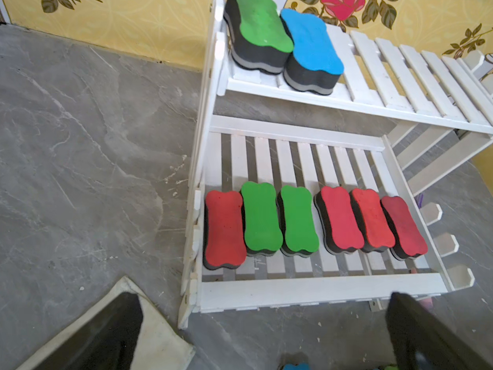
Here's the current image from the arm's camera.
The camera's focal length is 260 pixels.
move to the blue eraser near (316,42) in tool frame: right by 0.041 meters / up by 0.072 meters / forward by 0.145 meters
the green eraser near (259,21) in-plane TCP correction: left by 0.001 meters / up by 0.085 meters
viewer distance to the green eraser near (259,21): 0.179 meters
